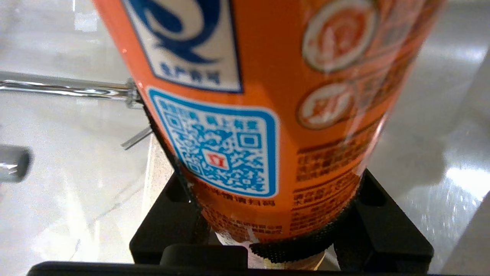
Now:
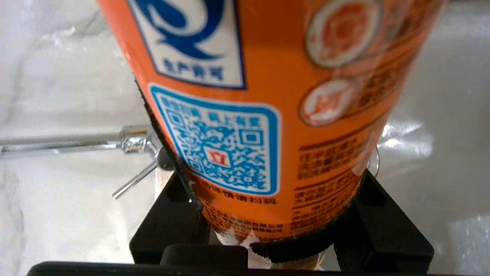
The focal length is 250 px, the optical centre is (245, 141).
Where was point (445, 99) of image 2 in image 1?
[433, 82]
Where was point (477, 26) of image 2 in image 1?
[466, 20]
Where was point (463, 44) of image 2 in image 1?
[453, 35]
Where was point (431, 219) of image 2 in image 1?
[413, 187]
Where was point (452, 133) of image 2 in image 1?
[437, 111]
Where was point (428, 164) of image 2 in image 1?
[414, 139]
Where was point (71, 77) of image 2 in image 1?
[77, 18]
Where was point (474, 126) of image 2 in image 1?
[456, 106]
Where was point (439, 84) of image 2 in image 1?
[430, 69]
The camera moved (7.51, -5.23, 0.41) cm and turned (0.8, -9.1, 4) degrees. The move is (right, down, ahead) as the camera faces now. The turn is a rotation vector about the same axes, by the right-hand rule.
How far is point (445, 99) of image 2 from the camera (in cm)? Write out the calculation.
Same point in image 1: (433, 82)
Lens distortion: small
Without the rotation = (433, 82) rotated by (-0.8, 9.1, -4) degrees = (498, 61)
Parallax in x = 498 - 445 = 53 px
Pixels from centre = 498 - 245 = 253 px
Depth = (focal length * move right - pixels from centre * move ahead) / parallax = (250 * 7.51 - 253 * 0.41) / 53 = (1877.5 - 103.73) / 53 = 1773.77 / 53 = 33.5 cm
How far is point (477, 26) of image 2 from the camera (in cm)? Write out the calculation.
Same point in image 1: (466, 20)
Lens distortion: small
Without the rotation = (466, 20) rotated by (-0.8, 9.1, -4) degrees = (535, -16)
Parallax in x = 535 - 477 = 58 px
Pixels from centre = 535 - 245 = 290 px
Depth = (focal length * move right - pixels from centre * move ahead) / parallax = (250 * 7.51 - 290 * 0.41) / 58 = (1877.5 - 118.9) / 58 = 1758.6 / 58 = 30.3 cm
